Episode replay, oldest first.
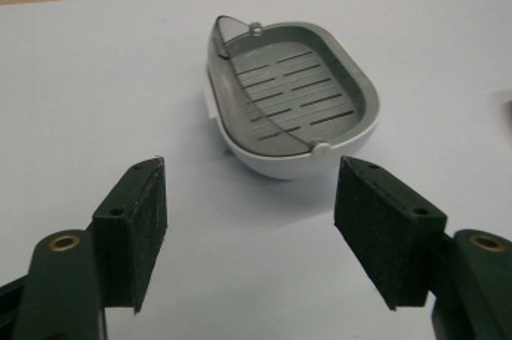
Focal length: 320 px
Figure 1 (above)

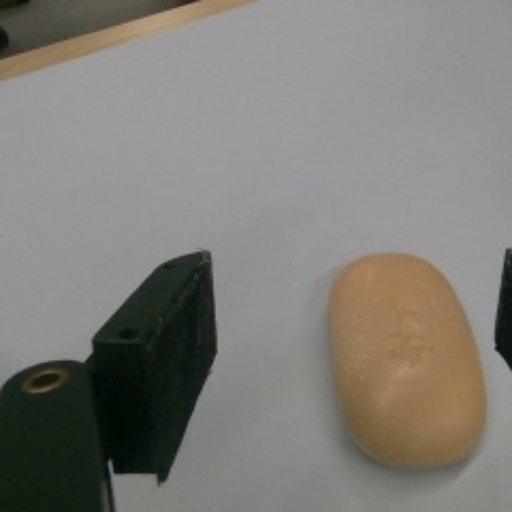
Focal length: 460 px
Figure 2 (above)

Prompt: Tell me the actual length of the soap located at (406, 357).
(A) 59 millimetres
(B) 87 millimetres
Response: (B)

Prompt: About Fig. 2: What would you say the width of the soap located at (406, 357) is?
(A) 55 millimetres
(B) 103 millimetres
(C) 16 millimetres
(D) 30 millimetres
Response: (A)

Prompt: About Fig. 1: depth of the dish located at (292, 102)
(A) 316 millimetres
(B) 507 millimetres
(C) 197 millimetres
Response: (C)

